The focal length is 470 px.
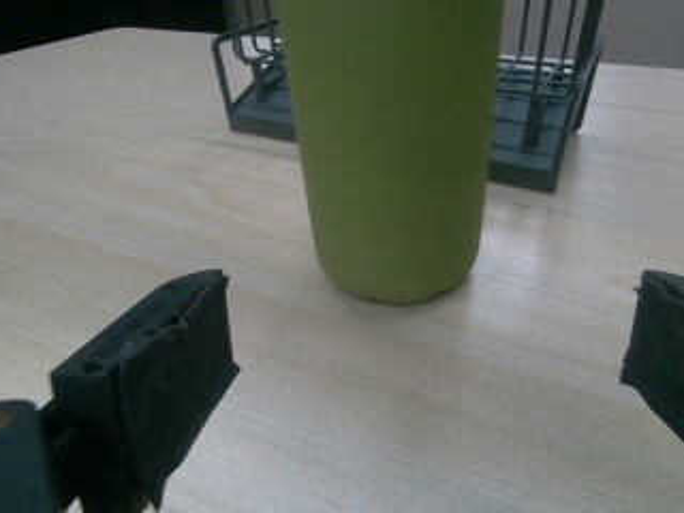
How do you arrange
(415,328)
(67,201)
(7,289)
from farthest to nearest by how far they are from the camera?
(67,201) → (7,289) → (415,328)

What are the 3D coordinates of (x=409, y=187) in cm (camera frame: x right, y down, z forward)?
(2.3, -2.3, 15.4)

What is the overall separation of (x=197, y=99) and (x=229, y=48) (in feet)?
0.585

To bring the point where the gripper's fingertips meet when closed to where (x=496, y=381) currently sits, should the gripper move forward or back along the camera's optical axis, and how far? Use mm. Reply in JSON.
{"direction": "forward", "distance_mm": 43}

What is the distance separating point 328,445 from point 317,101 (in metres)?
0.106

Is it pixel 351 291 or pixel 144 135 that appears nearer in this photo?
pixel 351 291

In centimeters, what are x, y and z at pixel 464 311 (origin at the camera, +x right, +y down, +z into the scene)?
(4.9, 2.2, 18.2)

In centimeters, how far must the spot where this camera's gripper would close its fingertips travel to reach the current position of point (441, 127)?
6.0

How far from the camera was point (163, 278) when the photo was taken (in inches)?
8.28

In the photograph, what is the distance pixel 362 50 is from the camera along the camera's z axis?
13.0 centimetres

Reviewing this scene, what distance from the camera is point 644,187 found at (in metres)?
0.247

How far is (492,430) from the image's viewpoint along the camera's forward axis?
13.9 cm

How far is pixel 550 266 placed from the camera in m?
0.200

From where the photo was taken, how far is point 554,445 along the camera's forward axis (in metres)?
0.134

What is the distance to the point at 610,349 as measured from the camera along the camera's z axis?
6.30 inches

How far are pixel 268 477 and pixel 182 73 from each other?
1.430ft

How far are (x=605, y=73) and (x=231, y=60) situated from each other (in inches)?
14.74

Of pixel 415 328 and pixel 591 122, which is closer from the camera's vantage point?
pixel 415 328

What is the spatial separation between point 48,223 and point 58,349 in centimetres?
10.1

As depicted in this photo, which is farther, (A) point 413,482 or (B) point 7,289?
(B) point 7,289

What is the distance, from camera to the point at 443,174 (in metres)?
0.153

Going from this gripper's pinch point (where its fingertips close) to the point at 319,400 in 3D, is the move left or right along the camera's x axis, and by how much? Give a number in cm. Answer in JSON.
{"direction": "left", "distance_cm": 2.6}

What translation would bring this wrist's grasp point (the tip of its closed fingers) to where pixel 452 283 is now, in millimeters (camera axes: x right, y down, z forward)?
(25, 2, 73)

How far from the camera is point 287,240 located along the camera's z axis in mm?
228

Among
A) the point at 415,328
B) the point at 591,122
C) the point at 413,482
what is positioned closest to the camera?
the point at 413,482

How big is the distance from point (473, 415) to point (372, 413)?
3.2 cm

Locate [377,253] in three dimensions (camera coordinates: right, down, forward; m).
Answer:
(0.013, -0.001, 0.171)
